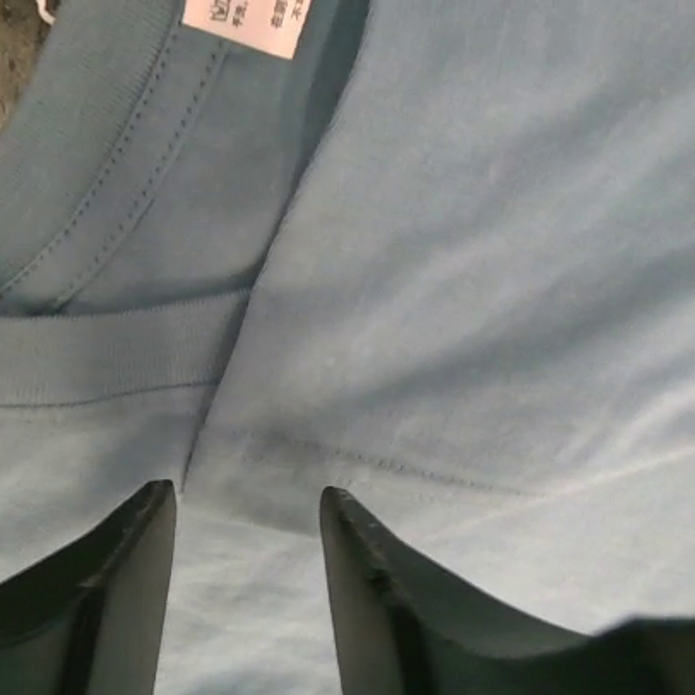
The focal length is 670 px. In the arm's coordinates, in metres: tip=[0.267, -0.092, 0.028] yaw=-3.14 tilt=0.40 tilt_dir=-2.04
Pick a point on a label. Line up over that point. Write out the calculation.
Label: pixel (266, 26)
Going straight down, the gripper lands at: (234, 462)
Gap right in the image ≈ 0.003 m
Gap up in the image ≈ 0.093 m
Image right, in the arm's axes = (cos(yaw), sin(yaw)) = (cos(-3.14), sin(-3.14)) = (-1.000, -0.002)
Image up, in the arm's axes = (-sin(yaw), cos(yaw)) = (0.002, -1.000)
Move = gap right × image right + gap up × image up = 0.003 × (-1.000, -0.002) + 0.093 × (0.002, -1.000) = (-0.003, -0.093) m
Goal = tip + move = (0.267, -0.092) + (-0.003, -0.093) = (0.264, -0.185) m
Length of the move = √((-0.003)² + (-0.093)²) = 0.093 m
Already lined up (within 0.02 m)? 0.093 ≥ 0.02, so no
